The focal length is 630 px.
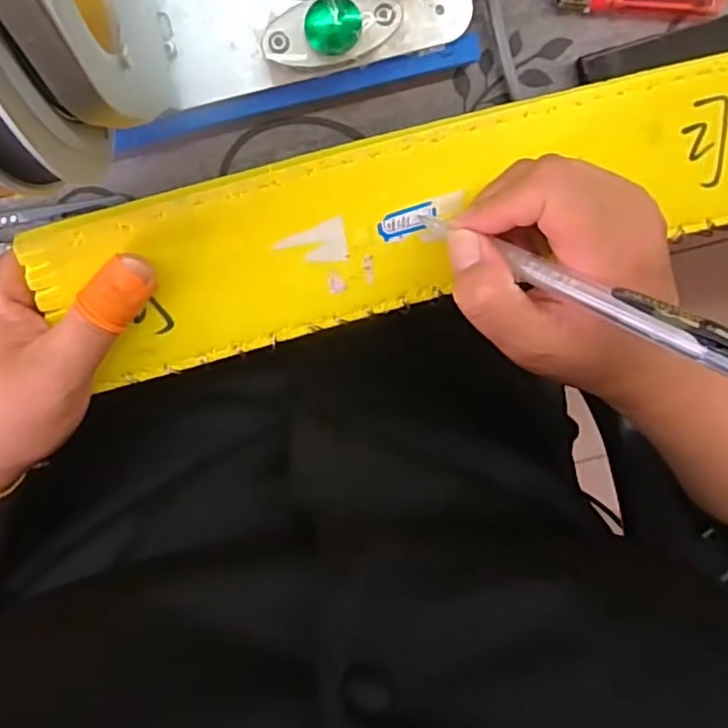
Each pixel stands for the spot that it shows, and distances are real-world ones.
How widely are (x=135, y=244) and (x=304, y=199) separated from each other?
0.074 m

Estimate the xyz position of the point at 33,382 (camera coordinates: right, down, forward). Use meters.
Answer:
(-0.134, 0.007, 0.246)

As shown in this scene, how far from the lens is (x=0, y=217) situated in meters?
0.290

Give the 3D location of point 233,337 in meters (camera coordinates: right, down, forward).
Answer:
(-0.062, -0.014, 0.291)

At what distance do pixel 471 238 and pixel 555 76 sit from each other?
115 millimetres

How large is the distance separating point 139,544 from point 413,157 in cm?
20.1

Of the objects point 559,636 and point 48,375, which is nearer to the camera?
point 559,636

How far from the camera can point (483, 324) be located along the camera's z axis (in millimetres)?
264

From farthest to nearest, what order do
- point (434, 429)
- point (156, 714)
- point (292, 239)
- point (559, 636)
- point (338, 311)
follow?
point (434, 429)
point (338, 311)
point (292, 239)
point (559, 636)
point (156, 714)

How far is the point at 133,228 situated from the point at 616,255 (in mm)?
186

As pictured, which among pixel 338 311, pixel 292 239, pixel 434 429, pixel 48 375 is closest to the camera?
pixel 48 375

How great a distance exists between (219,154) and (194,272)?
0.073 metres

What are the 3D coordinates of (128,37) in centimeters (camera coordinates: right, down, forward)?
(-7.2, -9.9, 17.1)

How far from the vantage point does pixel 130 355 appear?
27.6 cm

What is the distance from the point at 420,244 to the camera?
296 mm

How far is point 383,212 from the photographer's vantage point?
282mm

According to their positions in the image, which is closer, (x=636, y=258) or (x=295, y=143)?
(x=636, y=258)

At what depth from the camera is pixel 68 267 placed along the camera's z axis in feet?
0.794

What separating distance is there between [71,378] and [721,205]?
311mm

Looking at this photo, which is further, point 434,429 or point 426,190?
point 434,429

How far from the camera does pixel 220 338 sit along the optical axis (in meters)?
0.289

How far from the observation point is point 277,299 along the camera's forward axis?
0.287 metres

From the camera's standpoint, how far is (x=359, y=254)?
0.288 m
